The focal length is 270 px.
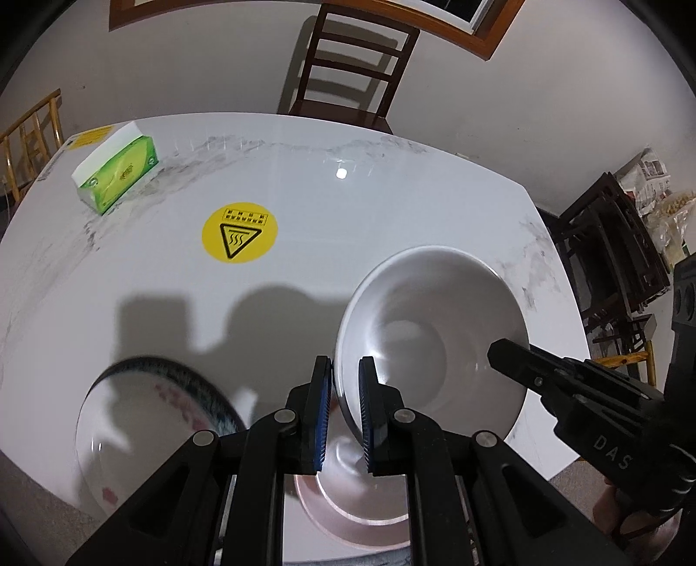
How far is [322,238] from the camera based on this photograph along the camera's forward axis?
33.6 cm

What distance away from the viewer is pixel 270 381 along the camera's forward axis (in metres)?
0.246

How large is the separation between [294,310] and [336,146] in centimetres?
33.2

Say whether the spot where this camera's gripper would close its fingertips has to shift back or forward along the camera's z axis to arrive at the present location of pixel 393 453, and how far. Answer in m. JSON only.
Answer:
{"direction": "back", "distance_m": 0.064}

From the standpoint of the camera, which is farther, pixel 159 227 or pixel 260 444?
pixel 159 227

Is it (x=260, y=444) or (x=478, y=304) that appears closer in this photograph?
(x=260, y=444)

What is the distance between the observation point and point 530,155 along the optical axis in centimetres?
112.8

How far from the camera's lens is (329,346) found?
0.909 feet

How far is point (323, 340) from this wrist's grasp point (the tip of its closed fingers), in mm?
150

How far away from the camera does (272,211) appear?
1.103 ft

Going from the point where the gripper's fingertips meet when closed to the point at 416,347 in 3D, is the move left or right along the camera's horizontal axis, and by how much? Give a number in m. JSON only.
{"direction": "right", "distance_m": 0.046}

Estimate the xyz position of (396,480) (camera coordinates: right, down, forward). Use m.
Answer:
(0.042, 0.157, 0.187)

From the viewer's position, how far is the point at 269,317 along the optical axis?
274mm

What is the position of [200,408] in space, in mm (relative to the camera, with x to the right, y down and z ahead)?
(-120, 92, 182)

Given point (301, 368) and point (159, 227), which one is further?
point (159, 227)

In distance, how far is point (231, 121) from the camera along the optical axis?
1.346 ft

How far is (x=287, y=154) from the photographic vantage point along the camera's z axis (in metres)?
0.396

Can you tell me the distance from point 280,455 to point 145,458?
9.01 inches

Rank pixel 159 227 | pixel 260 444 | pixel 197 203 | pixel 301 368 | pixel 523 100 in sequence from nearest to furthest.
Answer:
pixel 260 444 → pixel 301 368 → pixel 159 227 → pixel 197 203 → pixel 523 100

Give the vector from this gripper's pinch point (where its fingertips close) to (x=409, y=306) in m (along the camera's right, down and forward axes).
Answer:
(0.039, -0.029, 0.031)

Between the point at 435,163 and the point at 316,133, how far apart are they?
10.07 inches

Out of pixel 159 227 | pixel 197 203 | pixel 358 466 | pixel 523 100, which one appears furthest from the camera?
pixel 523 100

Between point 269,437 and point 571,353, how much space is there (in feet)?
1.875

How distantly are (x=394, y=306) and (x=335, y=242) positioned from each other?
0.655 feet

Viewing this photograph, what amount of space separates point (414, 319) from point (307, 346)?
0.139 metres

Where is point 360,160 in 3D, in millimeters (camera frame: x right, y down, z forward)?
(25, -244, 436)

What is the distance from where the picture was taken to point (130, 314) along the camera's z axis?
0.747ft
